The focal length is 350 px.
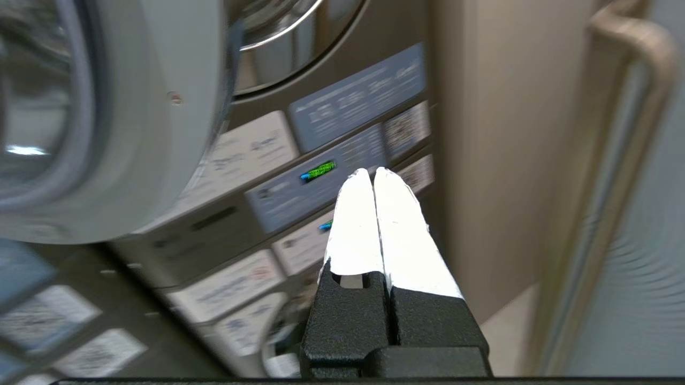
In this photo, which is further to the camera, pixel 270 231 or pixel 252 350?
pixel 252 350

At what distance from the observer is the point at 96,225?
1.019 ft

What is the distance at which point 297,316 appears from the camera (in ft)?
2.739

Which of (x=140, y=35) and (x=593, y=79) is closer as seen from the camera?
(x=140, y=35)

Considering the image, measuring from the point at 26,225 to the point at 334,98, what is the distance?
0.448 meters

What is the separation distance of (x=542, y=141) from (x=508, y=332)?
2.724 ft

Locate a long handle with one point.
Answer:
[648,110]

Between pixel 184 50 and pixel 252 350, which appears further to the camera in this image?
pixel 252 350

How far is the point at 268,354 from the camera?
33.79 inches

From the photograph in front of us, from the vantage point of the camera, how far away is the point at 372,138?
70.3cm

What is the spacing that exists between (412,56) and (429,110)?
14.3 centimetres

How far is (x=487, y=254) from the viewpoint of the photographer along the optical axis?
1.238 meters

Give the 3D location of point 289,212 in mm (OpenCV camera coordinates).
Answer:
(-102, 37, 672)

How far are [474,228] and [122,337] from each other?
0.968m

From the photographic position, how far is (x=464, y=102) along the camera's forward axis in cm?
79.3

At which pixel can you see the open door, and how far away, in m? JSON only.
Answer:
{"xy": [107, 133], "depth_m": 0.228}

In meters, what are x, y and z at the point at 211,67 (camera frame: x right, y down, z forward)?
(-0.070, -0.066, 0.186)

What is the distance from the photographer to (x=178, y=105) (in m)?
0.205

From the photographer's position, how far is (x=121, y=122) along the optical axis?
221 mm
